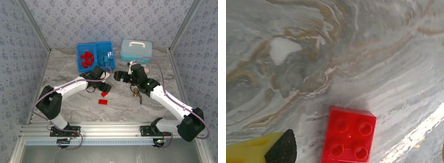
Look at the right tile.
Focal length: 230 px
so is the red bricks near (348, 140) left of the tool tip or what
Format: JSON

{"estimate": true}

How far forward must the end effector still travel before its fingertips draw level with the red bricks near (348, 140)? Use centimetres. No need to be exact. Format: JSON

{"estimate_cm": 5}

